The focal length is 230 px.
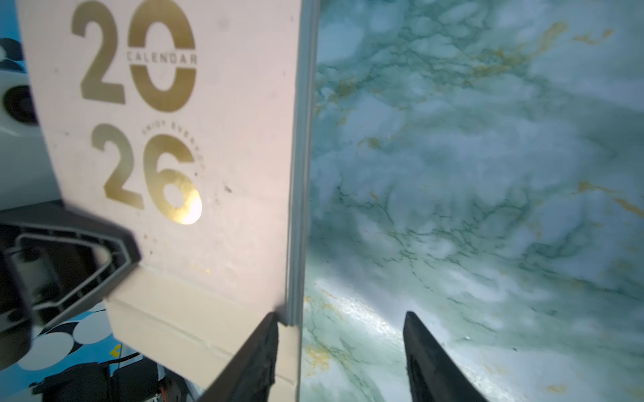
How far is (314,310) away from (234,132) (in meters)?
0.168

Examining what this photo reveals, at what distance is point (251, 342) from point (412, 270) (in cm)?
11.6

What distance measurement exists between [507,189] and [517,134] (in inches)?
1.18

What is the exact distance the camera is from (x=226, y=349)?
0.117 metres

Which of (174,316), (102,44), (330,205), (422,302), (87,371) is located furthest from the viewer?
(87,371)

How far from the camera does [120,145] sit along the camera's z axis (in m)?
0.110

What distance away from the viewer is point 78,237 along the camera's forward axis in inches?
4.51

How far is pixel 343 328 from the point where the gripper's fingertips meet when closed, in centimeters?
10.3

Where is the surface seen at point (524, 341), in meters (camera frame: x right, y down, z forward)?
(0.102, 0.073, 0.121)

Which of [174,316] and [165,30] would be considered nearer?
[165,30]

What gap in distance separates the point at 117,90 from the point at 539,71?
0.216 metres

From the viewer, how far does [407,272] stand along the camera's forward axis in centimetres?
15.8

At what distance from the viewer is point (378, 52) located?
18.6cm

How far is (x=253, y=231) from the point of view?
93mm

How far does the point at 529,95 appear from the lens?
127 mm

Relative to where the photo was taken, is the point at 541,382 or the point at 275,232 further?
the point at 541,382

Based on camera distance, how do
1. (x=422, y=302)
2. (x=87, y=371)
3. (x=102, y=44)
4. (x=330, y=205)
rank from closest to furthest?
(x=102, y=44)
(x=422, y=302)
(x=330, y=205)
(x=87, y=371)

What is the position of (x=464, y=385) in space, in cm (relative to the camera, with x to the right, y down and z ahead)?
(3.5, 4.7, 6.0)

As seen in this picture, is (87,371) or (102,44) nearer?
(102,44)

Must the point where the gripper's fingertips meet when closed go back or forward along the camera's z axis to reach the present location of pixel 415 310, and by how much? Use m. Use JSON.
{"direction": "forward", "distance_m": 0.058}

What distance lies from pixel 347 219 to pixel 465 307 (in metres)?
0.098

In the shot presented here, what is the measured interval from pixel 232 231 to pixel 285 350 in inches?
2.16

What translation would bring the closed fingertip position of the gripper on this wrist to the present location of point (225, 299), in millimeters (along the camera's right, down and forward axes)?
(-52, -6, 10)

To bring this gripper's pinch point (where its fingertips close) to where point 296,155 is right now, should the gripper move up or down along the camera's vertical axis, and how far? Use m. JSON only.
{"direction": "up", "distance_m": 0.064}

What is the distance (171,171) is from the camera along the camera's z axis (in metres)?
0.099

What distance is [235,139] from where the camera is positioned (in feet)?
0.285

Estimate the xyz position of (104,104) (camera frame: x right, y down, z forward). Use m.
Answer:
(-0.111, -0.042, 0.108)
